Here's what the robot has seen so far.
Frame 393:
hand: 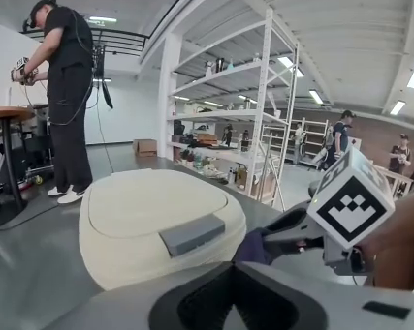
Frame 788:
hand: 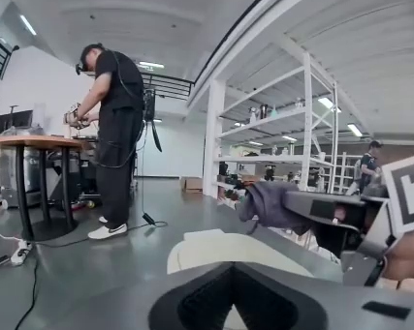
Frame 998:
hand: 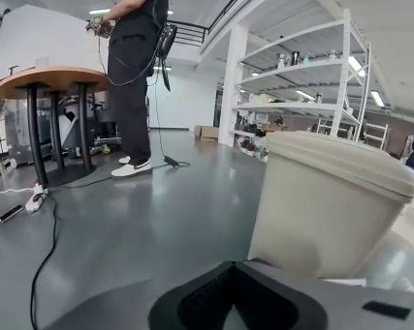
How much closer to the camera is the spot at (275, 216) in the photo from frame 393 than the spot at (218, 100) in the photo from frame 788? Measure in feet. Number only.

6.5

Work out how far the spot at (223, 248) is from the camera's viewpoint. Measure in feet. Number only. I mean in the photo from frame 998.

1.5

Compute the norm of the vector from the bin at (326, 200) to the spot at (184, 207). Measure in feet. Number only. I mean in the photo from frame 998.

2.1

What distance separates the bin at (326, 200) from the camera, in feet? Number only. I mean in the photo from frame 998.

0.5

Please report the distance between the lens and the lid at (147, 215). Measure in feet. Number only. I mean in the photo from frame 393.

0.5

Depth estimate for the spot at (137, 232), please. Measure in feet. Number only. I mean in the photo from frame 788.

3.7

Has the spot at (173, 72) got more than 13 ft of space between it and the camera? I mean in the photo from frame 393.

no

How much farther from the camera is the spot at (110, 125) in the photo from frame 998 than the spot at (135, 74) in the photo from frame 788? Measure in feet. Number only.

4.0

